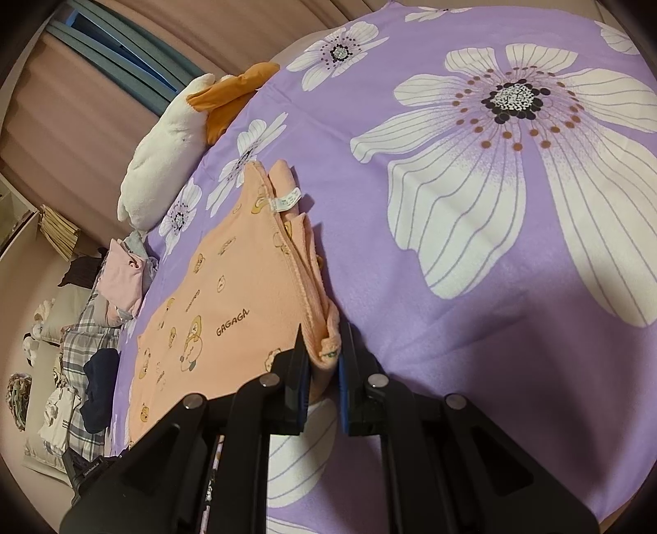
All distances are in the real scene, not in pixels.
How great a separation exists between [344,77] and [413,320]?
15.82 inches

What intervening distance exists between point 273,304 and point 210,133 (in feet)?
1.976

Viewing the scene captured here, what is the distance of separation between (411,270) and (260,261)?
93 millimetres

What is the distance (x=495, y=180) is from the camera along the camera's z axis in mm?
87

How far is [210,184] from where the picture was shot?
21.32 inches

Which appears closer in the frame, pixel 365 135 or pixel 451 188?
pixel 451 188

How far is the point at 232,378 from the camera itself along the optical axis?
0.426 feet

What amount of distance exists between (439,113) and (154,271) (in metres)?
0.768

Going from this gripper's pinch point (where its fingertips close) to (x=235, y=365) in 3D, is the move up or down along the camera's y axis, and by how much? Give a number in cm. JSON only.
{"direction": "down", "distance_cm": 2.0}

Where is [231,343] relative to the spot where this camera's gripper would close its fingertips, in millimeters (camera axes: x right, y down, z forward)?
(-61, 9, 11)

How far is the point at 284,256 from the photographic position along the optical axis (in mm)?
134

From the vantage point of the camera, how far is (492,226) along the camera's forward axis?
0.080 m

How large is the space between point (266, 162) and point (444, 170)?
27.2cm

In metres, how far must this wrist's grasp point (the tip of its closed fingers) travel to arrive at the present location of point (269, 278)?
0.047

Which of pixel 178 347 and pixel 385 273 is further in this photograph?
pixel 178 347

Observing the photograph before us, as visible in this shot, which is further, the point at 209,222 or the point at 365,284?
the point at 209,222

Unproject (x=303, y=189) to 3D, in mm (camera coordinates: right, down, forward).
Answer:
(-20, -62, 191)

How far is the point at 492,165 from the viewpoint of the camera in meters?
0.090

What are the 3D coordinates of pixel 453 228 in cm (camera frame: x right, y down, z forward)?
(5.0, -1.6, 9.1)

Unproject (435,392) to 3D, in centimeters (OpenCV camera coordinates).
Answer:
(3.6, 4.2, 7.2)

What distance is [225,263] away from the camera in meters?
0.188

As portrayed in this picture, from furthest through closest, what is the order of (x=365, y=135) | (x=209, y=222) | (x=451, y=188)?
(x=209, y=222) → (x=365, y=135) → (x=451, y=188)

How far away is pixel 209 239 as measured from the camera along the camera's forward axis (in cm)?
24.6

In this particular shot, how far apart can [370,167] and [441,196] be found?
0.059m

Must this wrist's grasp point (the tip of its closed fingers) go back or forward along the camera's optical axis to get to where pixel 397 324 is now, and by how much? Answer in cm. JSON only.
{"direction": "back", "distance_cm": 3.6}

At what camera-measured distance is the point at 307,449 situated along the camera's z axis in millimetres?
87

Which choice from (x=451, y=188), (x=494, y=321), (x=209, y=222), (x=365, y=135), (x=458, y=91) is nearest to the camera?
(x=494, y=321)
